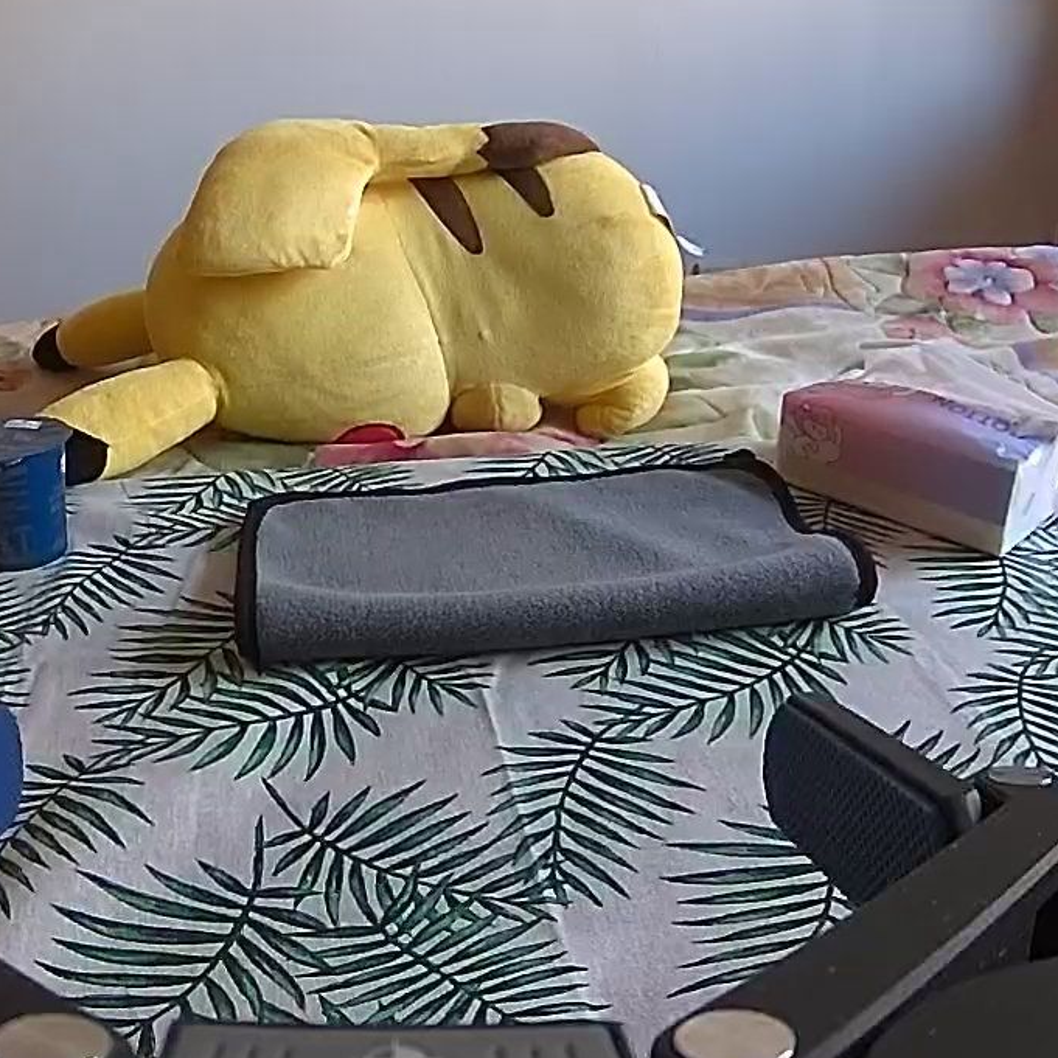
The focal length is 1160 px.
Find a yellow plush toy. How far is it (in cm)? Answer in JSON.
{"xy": [351, 275], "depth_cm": 75.2}
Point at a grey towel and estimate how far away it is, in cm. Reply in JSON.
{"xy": [463, 569], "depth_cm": 53.5}
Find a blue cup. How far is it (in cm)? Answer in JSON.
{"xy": [5, 457], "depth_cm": 55.2}
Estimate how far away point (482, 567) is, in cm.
54.0
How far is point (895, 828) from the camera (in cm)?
9.9
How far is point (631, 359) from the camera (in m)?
0.80
